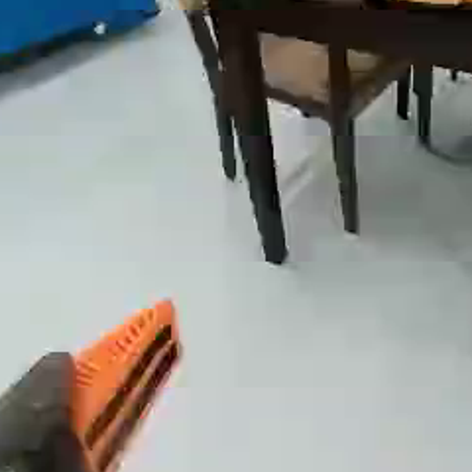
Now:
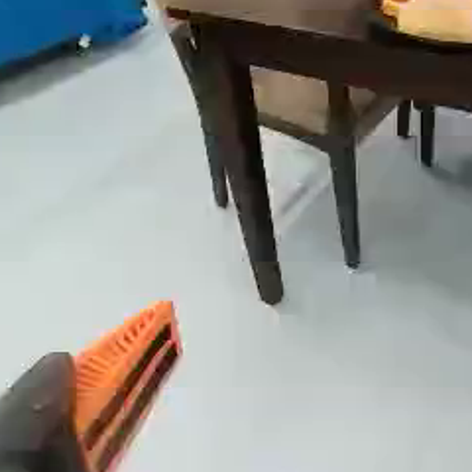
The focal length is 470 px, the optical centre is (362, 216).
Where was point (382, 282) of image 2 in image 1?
[378, 247]
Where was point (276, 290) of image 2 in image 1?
[280, 249]
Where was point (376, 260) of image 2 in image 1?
[373, 227]
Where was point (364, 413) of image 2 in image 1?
[358, 358]
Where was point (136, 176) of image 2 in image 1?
[149, 151]
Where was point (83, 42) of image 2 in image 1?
[99, 28]
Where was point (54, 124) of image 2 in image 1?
[71, 105]
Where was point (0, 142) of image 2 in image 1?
[21, 120]
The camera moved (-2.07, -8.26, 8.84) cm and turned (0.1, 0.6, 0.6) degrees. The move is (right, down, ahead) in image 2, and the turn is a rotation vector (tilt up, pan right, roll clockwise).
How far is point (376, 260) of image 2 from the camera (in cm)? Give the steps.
Same point in image 1: (373, 227)
Lens distortion: small
Corrected for the turn = (373, 227) rotated by (-0.1, -0.6, -0.6) degrees = (368, 228)
Shift in y = 228 − 260 = -32 px
Pixels from centre = 228 − 216 = 12 px
Depth = (focal length × move down − pixels from centre × move ahead) ÷ shift = (470 × (-8.26) − 12 × 8.84) ÷ (-32) = (-3882.2 − 106.08) ÷ (-32) = -3988.28 ÷ (-32) = 124.6 cm
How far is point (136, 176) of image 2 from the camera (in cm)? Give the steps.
Same point in image 1: (149, 151)
Lens distortion: small
Corrected for the turn = (149, 151) rotated by (-0.1, -0.6, -0.6) degrees = (142, 154)
Shift in y = 154 − 176 = -22 px
Pixels from centre = 154 − 216 = -62 px
Depth = (focal length × move down − pixels from centre × move ahead) ÷ shift = (470 × (-8.26) − (-62) × 8.84) ÷ (-22) = (-3882.2 − (-548.08)) ÷ (-22) = -3334.12 ÷ (-22) = 151.6 cm
